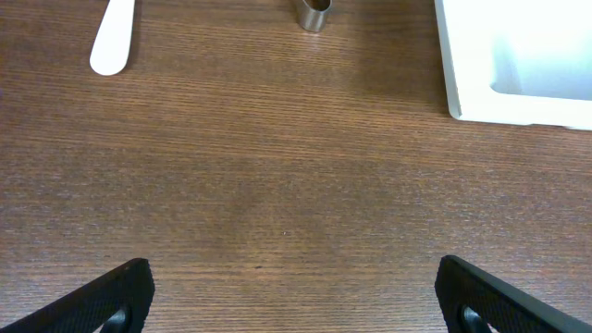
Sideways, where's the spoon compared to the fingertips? That's 120 mm left.
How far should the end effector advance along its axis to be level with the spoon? 133 mm more.
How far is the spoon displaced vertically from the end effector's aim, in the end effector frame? That's 54 mm up, gripper frame.
